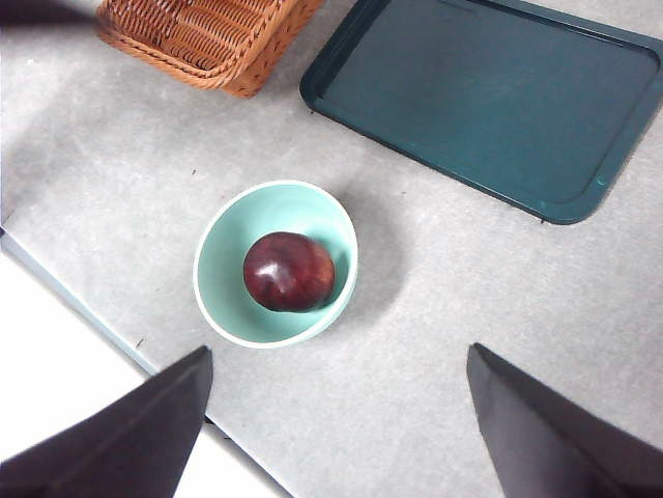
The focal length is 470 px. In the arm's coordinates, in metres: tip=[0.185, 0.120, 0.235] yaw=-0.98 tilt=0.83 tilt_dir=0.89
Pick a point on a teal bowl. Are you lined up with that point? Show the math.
Teal bowl: pixel (288, 204)
Where the gripper would land if lowered straight down: (435, 416)
Gap right in the picture ≈ -0.095 m
Gap up in the picture ≈ 0.151 m
Picture right, in the arm's axes = (cos(yaw), sin(yaw)) = (cos(-0.98), sin(-0.98)) = (0.557, -0.830)
Picture up, in the arm's axes = (-sin(yaw), cos(yaw)) = (0.830, 0.557)
Move = gap right × picture right + gap up × picture up = -0.095 × (0.557, -0.830) + 0.151 × (0.830, 0.557) = (0.072, 0.163) m
New position = tip + move = (0.185, 0.120) + (0.072, 0.163) = (0.257, 0.283) m
Length of the move = √(0.072² + 0.163²) = 0.178 m
Lined up (within 0.02 m)? 0.178 ≥ 0.02, so no
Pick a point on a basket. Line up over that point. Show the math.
Basket: pixel (212, 44)
Where the gripper would land if lowered straight down: (435, 416)
Gap right in the picture ≈ -0.188 m
Gap up in the picture ≈ 0.348 m
Picture right, in the arm's axes = (cos(yaw), sin(yaw)) = (cos(-0.98), sin(-0.98)) = (0.557, -0.830)
Picture up, in the arm's axes = (-sin(yaw), cos(yaw)) = (0.830, 0.557)
Move = gap right × picture right + gap up × picture up = -0.188 × (0.557, -0.830) + 0.348 × (0.830, 0.557) = (0.184, 0.350) m
New position = tip + move = (0.185, 0.120) + (0.184, 0.350) = (0.369, 0.470) m
Length of the move = √(0.184² + 0.350²) = 0.395 m
Lined up before moving (within 0.02 m)? 0.395 ≥ 0.02, so no
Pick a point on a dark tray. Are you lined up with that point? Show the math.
Dark tray: pixel (525, 101)
Where the gripper would land if lowered straight down: (435, 416)
Gap right in the picture ≈ 0.088 m
Gap up in the picture ≈ 0.228 m
Picture right, in the arm's axes = (cos(yaw), sin(yaw)) = (cos(-0.98), sin(-0.98)) = (0.557, -0.830)
Picture up, in the arm's axes = (-sin(yaw), cos(yaw)) = (0.830, 0.557)
Move = gap right × picture right + gap up × picture up = 0.088 × (0.557, -0.830) + 0.228 × (0.830, 0.557) = (0.238, 0.054) m
New position = tip + move = (0.185, 0.120) + (0.238, 0.054) = (0.423, 0.174) m
Length of the move = √(0.238² + 0.054²) = 0.244 m
Lined up (within 0.02 m)? 0.244 ≥ 0.02, so no
